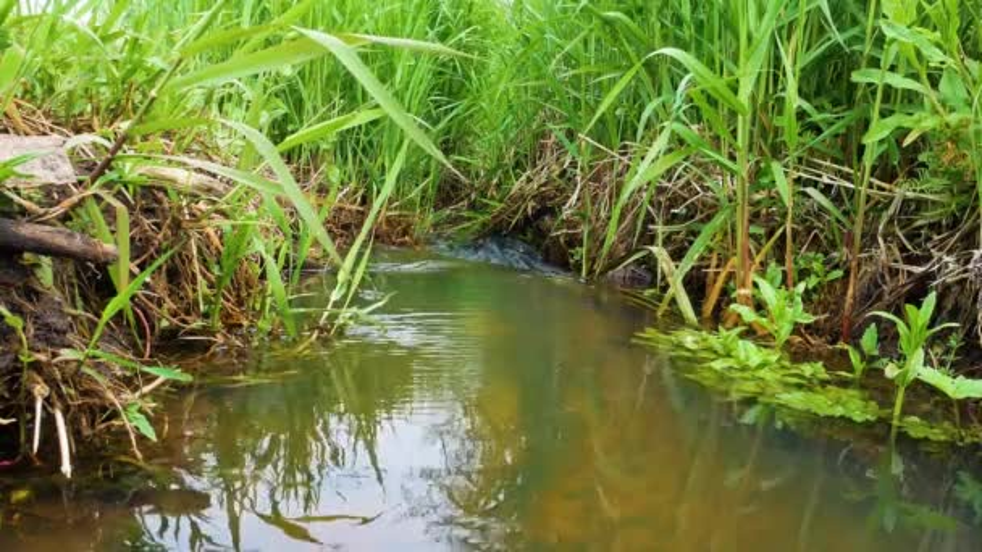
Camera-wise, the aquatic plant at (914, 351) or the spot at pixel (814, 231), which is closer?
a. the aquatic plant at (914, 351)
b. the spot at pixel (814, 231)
a

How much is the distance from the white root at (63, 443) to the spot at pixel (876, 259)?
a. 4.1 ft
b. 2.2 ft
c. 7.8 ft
a

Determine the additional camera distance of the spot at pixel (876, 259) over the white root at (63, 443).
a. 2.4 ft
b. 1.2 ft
a

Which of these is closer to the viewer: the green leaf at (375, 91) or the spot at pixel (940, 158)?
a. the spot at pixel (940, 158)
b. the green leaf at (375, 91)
b

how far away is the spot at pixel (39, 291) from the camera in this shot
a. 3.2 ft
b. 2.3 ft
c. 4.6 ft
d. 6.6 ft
c

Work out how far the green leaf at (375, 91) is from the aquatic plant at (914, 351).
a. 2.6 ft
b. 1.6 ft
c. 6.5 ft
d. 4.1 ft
a

